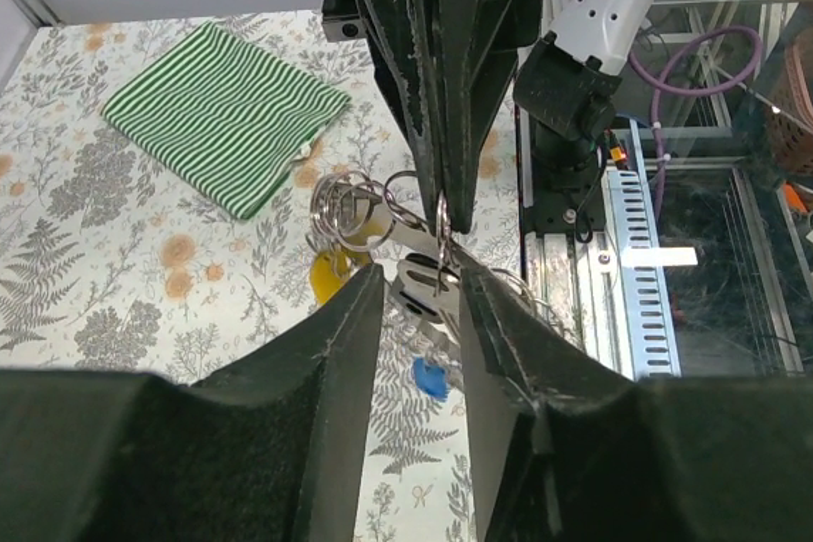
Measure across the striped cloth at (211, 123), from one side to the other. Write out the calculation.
Physical size ≈ 19.4 cm
Opposite edges: (175, 172), (266, 51)
Size in pixels = √((266 − 175)² + (172 − 51)²) = 151 px
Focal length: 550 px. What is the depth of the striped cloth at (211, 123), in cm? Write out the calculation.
Distance = focal length × physical size / size in pixels = 550 × 19.4 / 151 = 70.7 cm
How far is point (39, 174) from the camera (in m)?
0.675
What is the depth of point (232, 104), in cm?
68.5
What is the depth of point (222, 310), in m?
0.554
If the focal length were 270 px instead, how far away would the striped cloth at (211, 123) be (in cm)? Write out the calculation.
Distance = focal length × physical size / size in pixels = 270 × 19.4 / 151 = 34.7 cm
